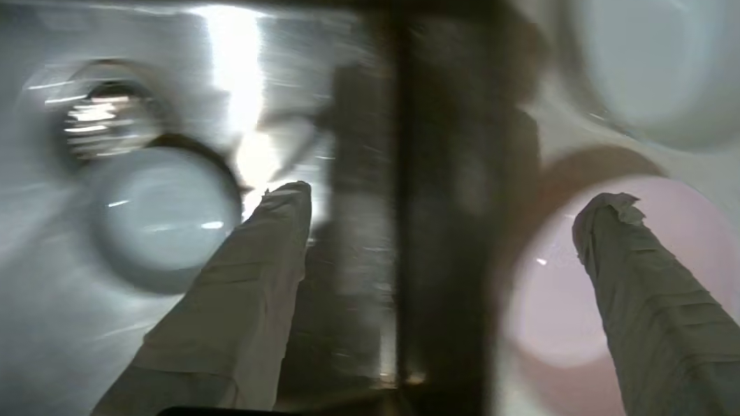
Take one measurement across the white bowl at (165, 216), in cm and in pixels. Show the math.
True size: about 13.5 cm
Endpoints: (165, 147), (165, 292)
Apparent size = 292 - 147 = 145 px
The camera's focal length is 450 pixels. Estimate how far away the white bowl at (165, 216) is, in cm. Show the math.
Distance = focal length * true size / apparent size = 450 * 13.5 / 145 = 41.9 cm
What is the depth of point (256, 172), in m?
0.428
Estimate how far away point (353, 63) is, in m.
0.431
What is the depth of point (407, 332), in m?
0.456
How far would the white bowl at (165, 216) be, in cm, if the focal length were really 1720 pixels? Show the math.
Distance = focal length * true size / apparent size = 1720 * 13.5 / 145 = 160.1 cm
